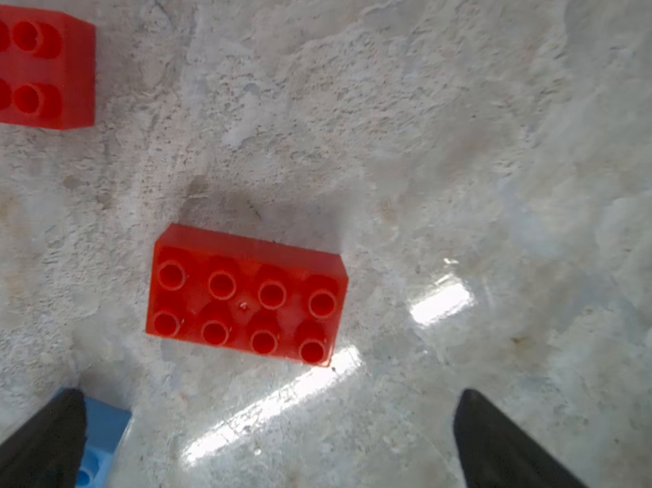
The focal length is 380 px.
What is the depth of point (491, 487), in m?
0.08
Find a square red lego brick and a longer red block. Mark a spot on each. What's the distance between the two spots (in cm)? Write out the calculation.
Square red lego brick: at (25, 49), depth ≈ 11.0 cm
Longer red block: at (245, 295), depth ≈ 12.5 cm
Difference in the image plane ≈ 9.3 cm
Depth difference = 12.5 - 11.0 = 1.5 cm
Straight-line distance = sqrt(difference in the image plane^2 + depth difference^2) = sqrt(9.3^2 + 1.5^2) = 9.4 cm
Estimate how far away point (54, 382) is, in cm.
15.7
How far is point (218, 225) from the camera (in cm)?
14.2
